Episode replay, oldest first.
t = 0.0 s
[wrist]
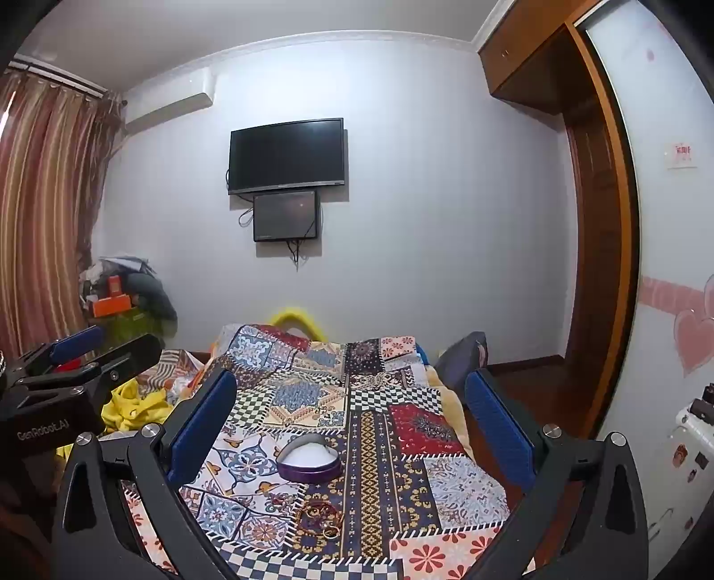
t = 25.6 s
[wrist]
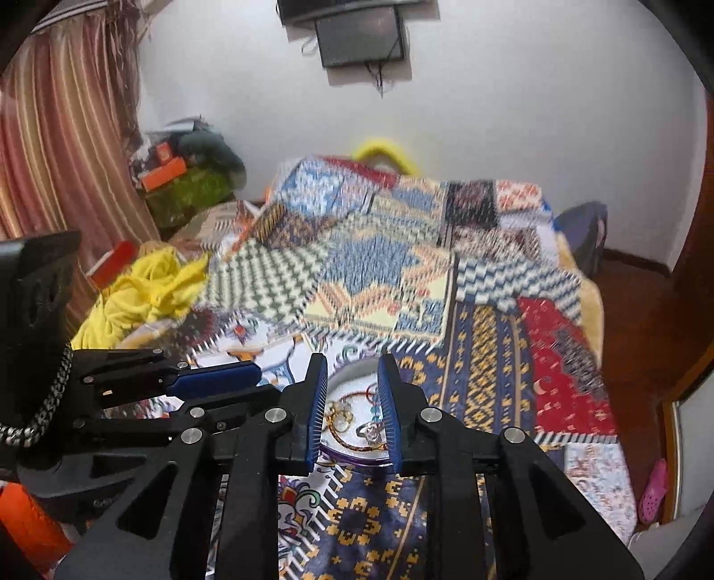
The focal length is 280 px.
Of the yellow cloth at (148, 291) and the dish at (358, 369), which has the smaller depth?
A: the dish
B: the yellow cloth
A
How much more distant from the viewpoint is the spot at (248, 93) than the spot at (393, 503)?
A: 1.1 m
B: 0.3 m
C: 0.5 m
A
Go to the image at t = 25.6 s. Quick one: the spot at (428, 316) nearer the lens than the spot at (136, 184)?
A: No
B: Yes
B
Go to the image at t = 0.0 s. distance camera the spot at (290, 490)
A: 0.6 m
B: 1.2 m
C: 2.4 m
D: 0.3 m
D
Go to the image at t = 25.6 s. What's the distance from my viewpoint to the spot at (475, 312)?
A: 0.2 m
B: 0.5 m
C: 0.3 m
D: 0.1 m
C
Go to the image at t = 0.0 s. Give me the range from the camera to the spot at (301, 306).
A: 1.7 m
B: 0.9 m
A
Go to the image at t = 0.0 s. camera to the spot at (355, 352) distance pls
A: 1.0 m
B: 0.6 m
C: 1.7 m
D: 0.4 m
A
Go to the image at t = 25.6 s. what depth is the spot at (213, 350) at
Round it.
0.3 m
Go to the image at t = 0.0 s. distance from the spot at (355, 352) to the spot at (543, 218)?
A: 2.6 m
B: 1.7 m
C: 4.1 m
B
